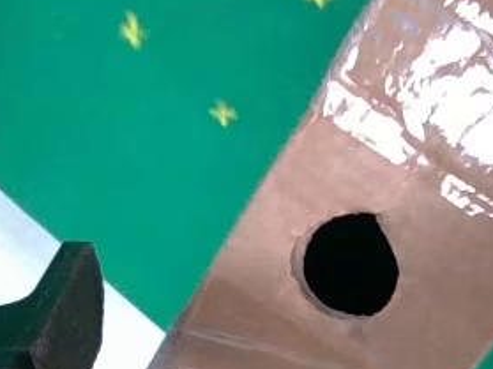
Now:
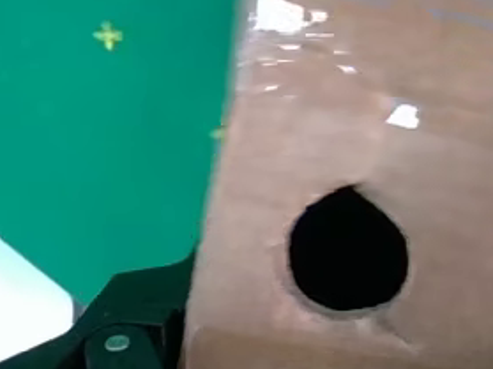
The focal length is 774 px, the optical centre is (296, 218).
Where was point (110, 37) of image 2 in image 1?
[225, 115]
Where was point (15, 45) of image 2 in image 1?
[134, 119]
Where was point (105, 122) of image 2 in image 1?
[210, 191]
